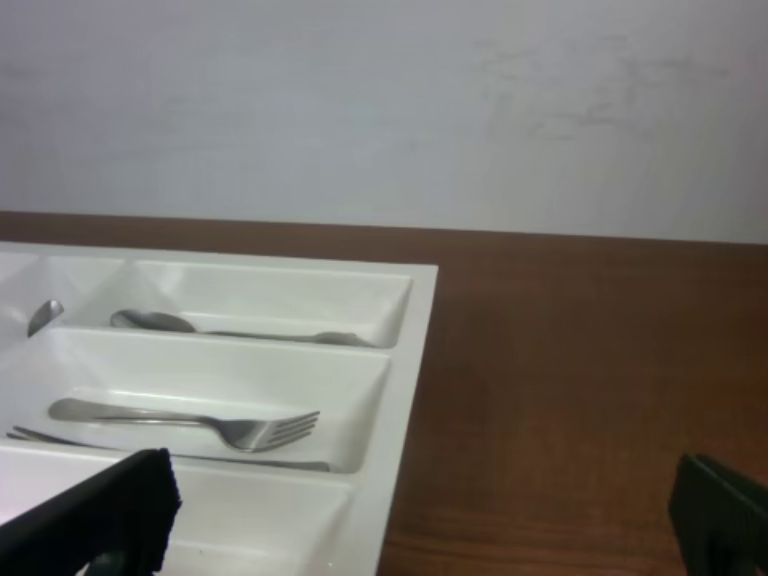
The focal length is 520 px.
Q: How far apart sideways are the gripper tips and the fork at (247,434), and in what direction?
A: 110 mm left
Q: Along the gripper's axis, how far is the fork at (247,434) ahead of the jaws?
A: ~188 mm
